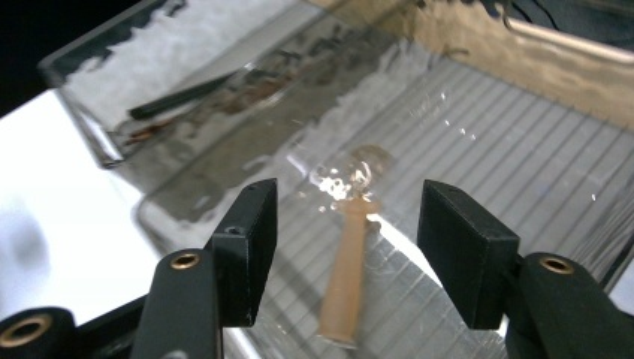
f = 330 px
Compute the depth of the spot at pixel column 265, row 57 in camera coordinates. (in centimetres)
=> 19.2 cm
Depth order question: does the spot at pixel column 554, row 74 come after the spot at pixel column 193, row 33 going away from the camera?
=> no
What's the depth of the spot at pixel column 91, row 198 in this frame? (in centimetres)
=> 26.8 cm
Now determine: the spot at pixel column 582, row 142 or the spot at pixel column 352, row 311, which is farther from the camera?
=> the spot at pixel column 582, row 142
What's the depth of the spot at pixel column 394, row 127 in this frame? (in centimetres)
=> 23.8 cm
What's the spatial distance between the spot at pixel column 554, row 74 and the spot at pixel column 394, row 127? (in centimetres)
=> 11.2 cm
